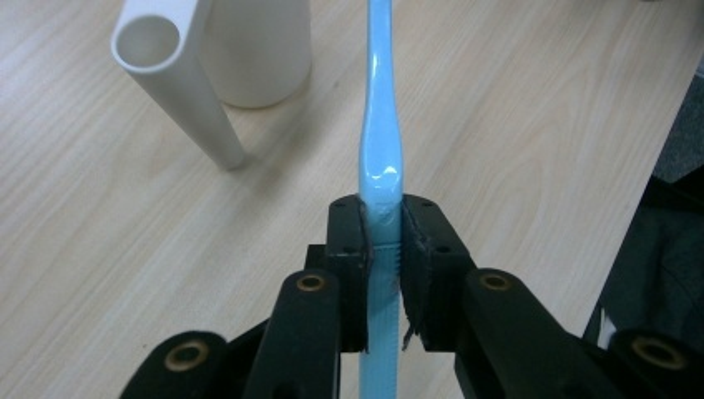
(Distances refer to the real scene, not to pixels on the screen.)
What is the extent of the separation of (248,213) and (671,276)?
0.315 meters

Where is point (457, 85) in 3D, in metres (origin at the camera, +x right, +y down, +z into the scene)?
(0.065, -0.071, 0.223)

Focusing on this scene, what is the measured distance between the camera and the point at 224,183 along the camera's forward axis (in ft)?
0.653

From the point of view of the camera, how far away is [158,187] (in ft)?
0.648

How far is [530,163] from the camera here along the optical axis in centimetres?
21.0

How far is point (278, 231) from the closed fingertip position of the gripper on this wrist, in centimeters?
9.4

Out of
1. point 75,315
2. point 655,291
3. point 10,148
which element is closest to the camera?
point 75,315

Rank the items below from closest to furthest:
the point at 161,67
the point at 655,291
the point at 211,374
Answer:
the point at 211,374 < the point at 161,67 < the point at 655,291

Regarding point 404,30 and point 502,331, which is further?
point 404,30

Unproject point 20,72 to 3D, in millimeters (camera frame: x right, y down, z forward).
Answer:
(-199, -76, 215)

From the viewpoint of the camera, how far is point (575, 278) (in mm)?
192

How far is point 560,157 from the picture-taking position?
21.2 centimetres

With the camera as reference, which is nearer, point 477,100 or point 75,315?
point 75,315

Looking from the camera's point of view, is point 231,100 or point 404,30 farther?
point 404,30

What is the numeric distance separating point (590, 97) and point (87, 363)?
316mm

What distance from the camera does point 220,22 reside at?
14.0 cm

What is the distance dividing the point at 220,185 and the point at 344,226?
14.1 centimetres

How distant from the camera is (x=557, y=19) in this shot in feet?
0.793

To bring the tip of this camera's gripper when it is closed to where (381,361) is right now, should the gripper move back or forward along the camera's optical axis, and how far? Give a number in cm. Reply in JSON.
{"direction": "back", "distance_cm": 1.8}

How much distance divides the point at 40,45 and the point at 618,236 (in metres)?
0.360

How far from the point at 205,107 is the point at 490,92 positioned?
6.68 inches

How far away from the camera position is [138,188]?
19.7 cm

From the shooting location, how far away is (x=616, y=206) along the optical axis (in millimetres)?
205

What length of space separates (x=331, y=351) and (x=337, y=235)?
2.8cm

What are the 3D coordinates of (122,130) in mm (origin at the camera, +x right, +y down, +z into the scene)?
(-133, -40, 206)

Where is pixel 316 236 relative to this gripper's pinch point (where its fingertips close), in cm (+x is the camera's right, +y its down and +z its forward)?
(-2.9, 1.2, 7.9)

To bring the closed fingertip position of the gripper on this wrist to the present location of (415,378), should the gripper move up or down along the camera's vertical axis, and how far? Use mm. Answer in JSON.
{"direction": "down", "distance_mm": 79}
